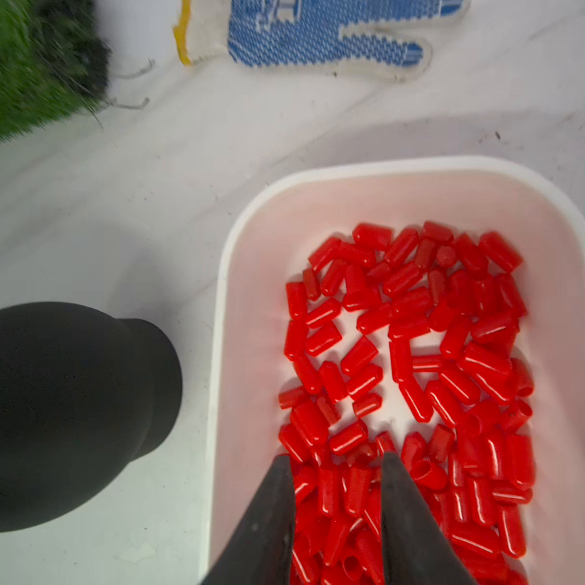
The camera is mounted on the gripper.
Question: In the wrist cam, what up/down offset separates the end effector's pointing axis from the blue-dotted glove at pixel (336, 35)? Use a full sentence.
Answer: To line the gripper up with the blue-dotted glove at pixel (336, 35) in its own frame, it must move 131 mm up.

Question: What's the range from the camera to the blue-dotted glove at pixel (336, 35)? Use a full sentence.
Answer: Looking through the camera, the blue-dotted glove at pixel (336, 35) is about 227 mm away.

